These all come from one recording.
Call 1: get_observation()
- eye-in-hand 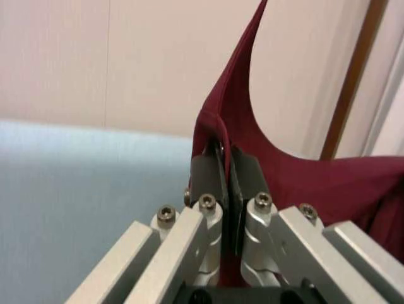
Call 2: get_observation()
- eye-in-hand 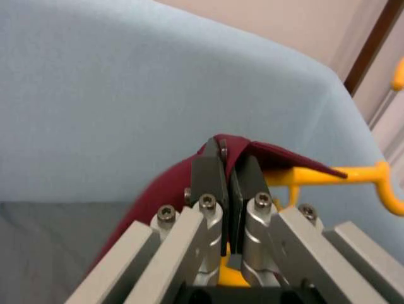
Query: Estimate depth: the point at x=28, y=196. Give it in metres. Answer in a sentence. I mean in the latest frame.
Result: The range from the camera to the point at x=28, y=196 is 0.504m.
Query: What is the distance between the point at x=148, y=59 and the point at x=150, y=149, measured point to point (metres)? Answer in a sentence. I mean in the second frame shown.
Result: Measured point to point, the point at x=148, y=59 and the point at x=150, y=149 are 0.175m apart.
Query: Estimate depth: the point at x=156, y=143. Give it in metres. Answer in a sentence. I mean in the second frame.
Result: The depth of the point at x=156, y=143 is 0.542m.
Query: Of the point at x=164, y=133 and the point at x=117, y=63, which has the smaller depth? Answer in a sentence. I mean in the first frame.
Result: Between the point at x=164, y=133 and the point at x=117, y=63, the lens is nearest to the point at x=117, y=63.
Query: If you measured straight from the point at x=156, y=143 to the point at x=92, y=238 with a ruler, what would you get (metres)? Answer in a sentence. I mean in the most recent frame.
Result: The straight-line distance between the point at x=156, y=143 and the point at x=92, y=238 is 0.223m.
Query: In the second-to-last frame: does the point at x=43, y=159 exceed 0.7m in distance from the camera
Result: no
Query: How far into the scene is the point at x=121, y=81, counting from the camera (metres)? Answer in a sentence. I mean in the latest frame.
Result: In camera coordinates, the point at x=121, y=81 has a depth of 0.452m.
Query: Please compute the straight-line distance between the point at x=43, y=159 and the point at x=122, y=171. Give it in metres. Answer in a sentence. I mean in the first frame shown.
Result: Taking depth into account, the point at x=43, y=159 and the point at x=122, y=171 are 0.146m apart.
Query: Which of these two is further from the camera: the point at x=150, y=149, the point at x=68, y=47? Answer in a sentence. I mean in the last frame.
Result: Of the point at x=150, y=149 and the point at x=68, y=47, the one with the larger depth is the point at x=150, y=149.
